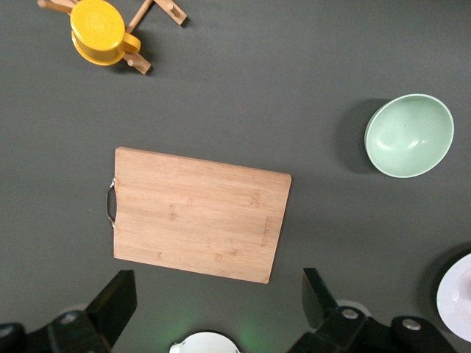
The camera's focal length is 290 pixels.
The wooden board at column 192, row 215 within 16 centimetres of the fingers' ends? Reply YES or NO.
NO.

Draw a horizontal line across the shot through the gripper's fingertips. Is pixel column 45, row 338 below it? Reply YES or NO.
YES.

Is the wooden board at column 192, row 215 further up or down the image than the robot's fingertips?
Up.

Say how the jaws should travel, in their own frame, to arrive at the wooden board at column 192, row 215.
Left by 7.9 centimetres, then down by 4.2 centimetres, then forward by 39.2 centimetres.

